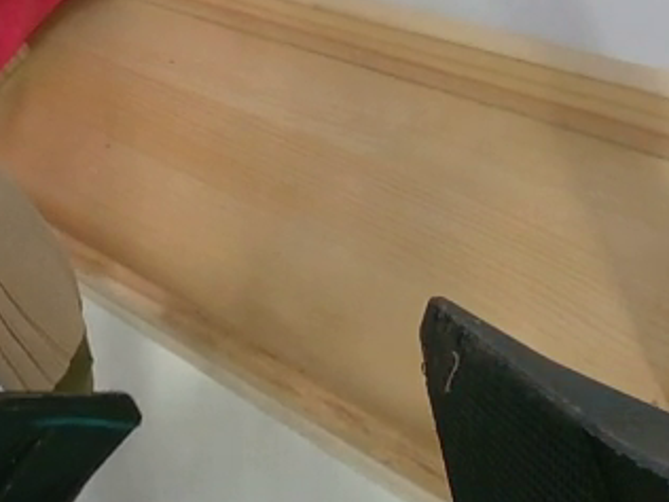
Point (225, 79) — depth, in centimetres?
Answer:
The depth is 56 cm.
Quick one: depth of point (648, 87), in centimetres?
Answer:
Approximately 42 cm.
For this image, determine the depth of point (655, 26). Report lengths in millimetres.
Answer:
I'd say 510 mm.
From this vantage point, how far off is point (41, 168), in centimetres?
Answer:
Estimated at 55 cm.
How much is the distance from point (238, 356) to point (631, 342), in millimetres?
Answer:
Approximately 180 mm.
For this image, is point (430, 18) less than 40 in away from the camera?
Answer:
Yes
